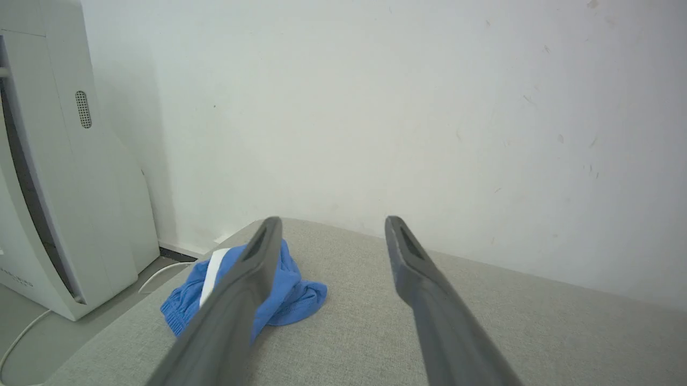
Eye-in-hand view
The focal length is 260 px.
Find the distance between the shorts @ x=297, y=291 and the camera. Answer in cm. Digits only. 32.8
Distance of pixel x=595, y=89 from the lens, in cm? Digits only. 48.5
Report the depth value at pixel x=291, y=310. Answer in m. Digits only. 0.317
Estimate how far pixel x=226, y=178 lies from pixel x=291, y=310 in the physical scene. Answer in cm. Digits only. 60.6
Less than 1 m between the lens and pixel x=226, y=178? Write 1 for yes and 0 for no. 1
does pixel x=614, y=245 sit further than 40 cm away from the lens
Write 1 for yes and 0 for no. 1
